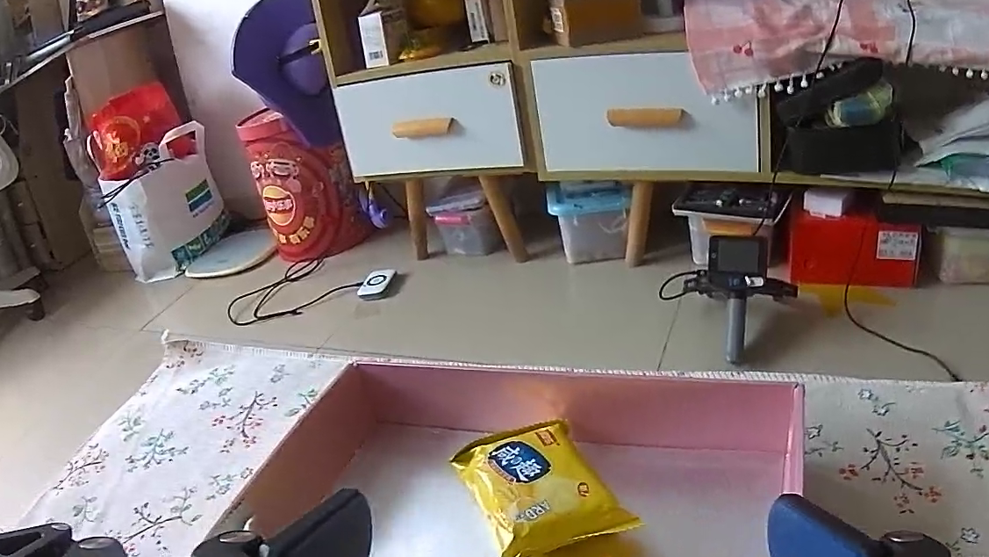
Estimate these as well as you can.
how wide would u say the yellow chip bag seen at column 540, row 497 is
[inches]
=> Probably around 2.1 inches.
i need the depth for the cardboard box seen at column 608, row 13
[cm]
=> Close to 95.1 centimeters.
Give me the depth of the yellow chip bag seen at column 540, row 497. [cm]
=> The depth is 28.6 centimeters.
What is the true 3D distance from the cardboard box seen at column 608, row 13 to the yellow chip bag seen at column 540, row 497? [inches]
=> Looks like 35.3 inches.
